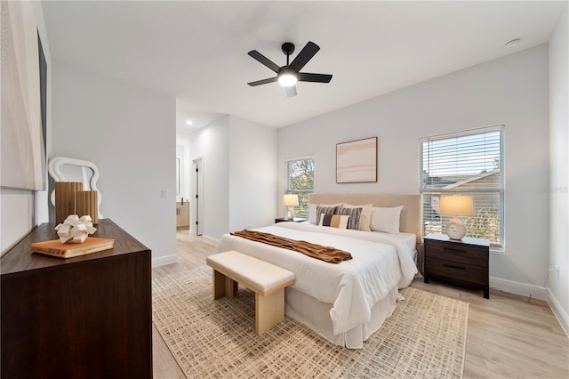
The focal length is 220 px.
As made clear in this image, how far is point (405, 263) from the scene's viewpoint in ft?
7.80

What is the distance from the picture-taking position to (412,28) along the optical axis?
2.12m

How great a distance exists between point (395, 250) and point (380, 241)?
216 millimetres

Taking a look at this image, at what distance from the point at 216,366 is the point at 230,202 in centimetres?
322

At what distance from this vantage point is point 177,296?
8.14 ft

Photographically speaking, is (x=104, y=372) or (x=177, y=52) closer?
(x=104, y=372)

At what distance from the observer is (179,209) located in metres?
6.70

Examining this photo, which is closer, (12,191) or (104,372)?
(104,372)

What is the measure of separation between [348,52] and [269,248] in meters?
2.35

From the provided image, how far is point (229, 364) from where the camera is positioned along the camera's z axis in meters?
1.52

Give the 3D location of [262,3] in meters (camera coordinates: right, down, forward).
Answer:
(-0.18, -1.58, 1.85)

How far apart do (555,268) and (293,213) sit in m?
3.54

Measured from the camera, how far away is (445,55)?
101 inches

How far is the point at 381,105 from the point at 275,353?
12.1ft

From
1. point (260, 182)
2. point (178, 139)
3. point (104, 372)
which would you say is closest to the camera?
point (104, 372)

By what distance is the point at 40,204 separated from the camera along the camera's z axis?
6.13 ft

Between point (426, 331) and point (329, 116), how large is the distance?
368 cm

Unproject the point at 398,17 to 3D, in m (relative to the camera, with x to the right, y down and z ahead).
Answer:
(1.04, -1.57, 1.99)

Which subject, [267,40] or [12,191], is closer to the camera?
[12,191]

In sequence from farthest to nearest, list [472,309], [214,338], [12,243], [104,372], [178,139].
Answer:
1. [178,139]
2. [472,309]
3. [214,338]
4. [12,243]
5. [104,372]

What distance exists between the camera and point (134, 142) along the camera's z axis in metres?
3.27

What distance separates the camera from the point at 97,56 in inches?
101

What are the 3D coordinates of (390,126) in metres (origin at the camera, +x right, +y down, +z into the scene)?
(1.71, -1.01, 3.52)
